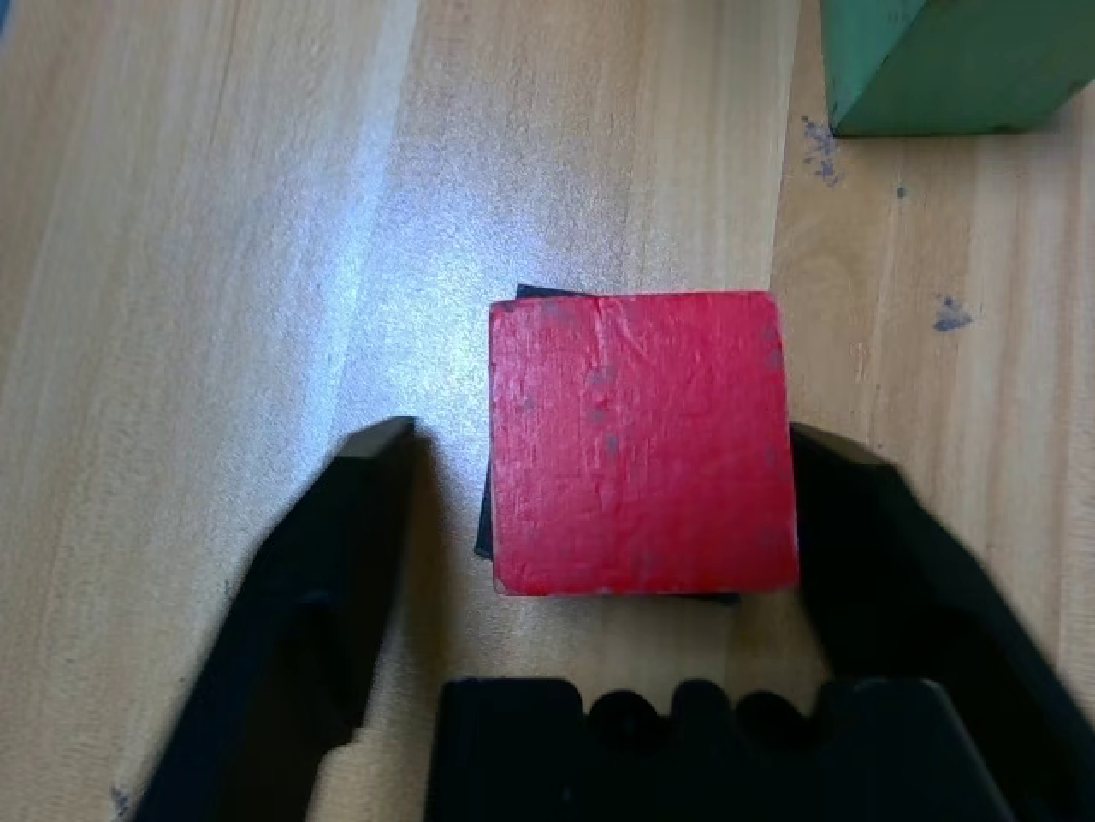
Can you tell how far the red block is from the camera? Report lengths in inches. Around 3.3 inches.
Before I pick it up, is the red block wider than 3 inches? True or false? False
